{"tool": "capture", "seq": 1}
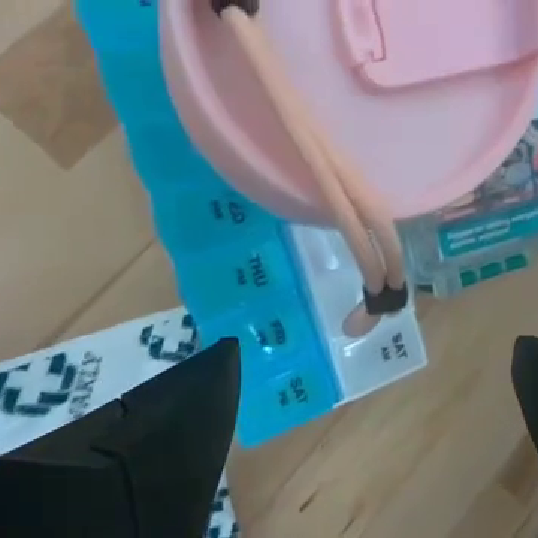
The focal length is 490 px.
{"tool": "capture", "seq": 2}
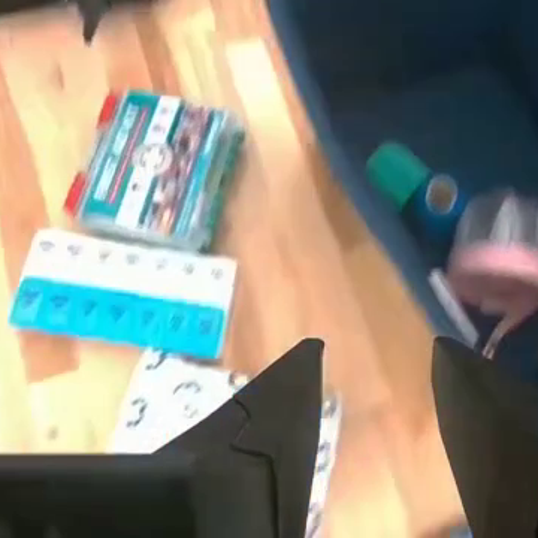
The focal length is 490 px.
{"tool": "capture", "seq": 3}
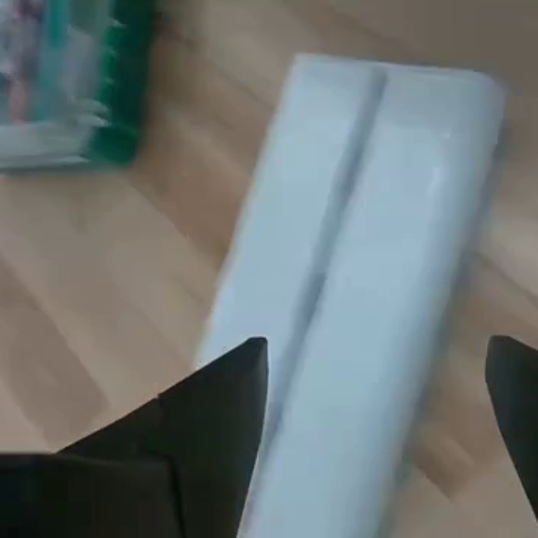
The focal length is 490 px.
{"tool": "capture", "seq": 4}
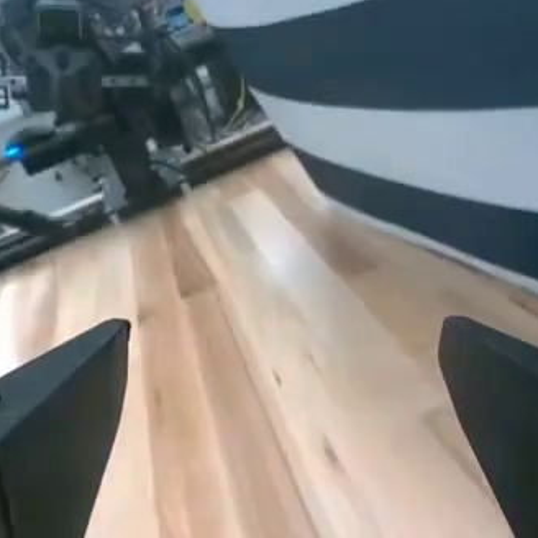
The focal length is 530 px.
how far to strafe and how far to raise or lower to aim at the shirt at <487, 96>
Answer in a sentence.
Move 4.0 inches right and 1.4 inches up to align with the shirt at <487, 96>.
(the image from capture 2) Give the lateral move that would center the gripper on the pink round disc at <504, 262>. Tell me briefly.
Roughly 5.5 inches right for the pink round disc at <504, 262>.
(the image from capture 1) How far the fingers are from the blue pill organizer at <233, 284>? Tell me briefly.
About 3.6 inches.
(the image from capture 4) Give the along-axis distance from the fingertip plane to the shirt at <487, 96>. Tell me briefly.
Something like 5.8 inches.
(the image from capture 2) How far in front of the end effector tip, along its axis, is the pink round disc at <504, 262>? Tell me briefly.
11.9 inches.
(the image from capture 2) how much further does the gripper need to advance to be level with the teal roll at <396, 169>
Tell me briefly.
Looks like 15.7 inches.
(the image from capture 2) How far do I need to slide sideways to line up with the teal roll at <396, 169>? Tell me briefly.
Just about 2.1 inches right.
